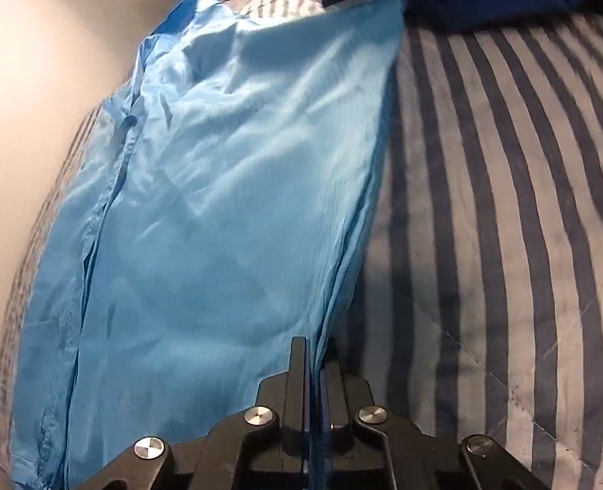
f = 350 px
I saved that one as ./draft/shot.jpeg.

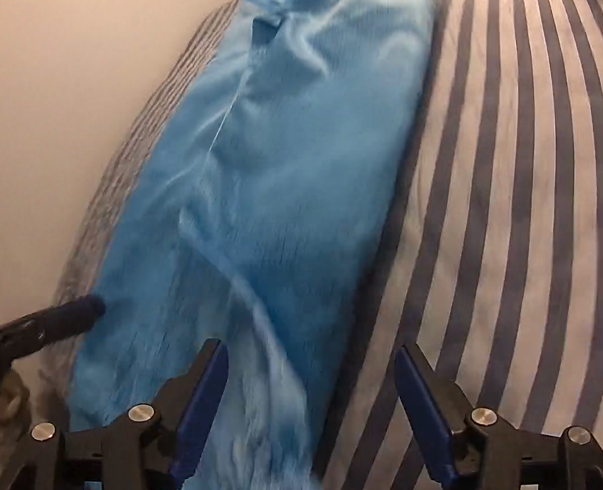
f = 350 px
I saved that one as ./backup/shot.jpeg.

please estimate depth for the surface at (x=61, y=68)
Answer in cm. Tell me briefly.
Roughly 42.2 centimetres from the viewpoint.
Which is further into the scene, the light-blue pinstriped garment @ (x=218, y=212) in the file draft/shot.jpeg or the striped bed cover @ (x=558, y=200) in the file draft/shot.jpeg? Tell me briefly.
The light-blue pinstriped garment is farther.
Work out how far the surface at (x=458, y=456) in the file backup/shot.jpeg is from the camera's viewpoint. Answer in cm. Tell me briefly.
Depth: 6.4 centimetres.
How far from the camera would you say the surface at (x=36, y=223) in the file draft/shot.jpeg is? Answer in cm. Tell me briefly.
Roughly 51.9 centimetres.
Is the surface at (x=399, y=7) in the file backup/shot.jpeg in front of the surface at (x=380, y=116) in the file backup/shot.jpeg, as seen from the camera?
No
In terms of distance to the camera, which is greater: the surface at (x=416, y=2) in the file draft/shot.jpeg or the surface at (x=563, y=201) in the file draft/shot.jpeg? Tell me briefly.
It's the surface at (x=416, y=2) in the file draft/shot.jpeg.
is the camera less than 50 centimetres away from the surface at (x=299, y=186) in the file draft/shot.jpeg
Yes
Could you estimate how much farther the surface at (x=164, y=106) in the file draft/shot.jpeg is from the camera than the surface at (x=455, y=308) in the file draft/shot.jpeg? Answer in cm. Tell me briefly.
21.5 centimetres farther.
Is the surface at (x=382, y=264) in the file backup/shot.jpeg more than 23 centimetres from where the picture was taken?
No
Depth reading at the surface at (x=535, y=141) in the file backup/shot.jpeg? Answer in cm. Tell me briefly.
13.7 centimetres.
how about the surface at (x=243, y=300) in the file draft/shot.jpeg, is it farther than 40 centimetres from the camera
No
